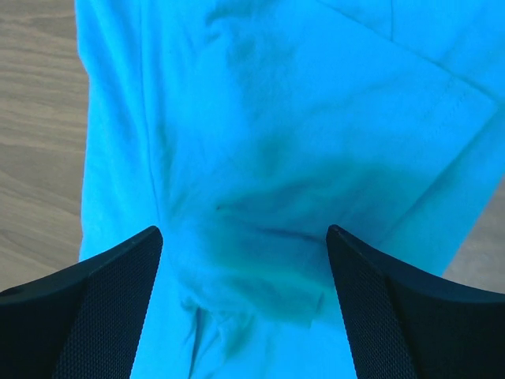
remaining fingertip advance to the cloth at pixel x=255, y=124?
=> That'd be 0.049 meters.
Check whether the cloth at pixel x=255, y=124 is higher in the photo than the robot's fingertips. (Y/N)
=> Y.
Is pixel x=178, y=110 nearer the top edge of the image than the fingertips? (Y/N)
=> Y.
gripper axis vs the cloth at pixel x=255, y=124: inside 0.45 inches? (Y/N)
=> N
